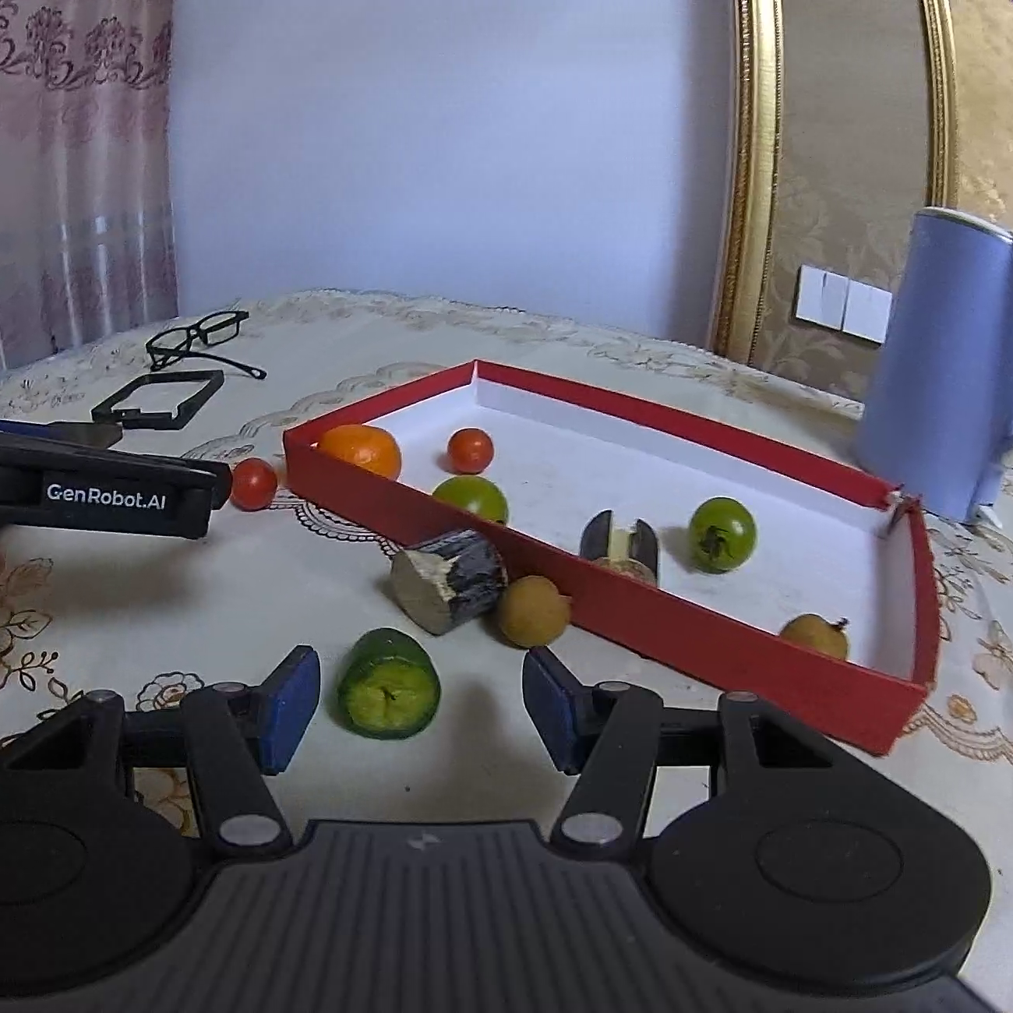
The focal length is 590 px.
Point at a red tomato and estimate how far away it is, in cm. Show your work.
Position in the image: (471, 450)
Edges: (446, 451), (494, 451)
Size in the image = 494 − 446 = 48 px
Physical size ≈ 2.7 cm
Distance from the camera = focal length × physical size ÷ size in the image = 590 × 2.7 ÷ 48 = 33.2 cm
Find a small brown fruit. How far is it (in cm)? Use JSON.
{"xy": [815, 635], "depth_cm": 17.8}
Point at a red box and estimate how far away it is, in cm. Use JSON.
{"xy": [661, 616], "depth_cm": 19.3}
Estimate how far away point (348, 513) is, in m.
0.288
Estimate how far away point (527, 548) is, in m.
0.218
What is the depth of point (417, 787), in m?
0.161
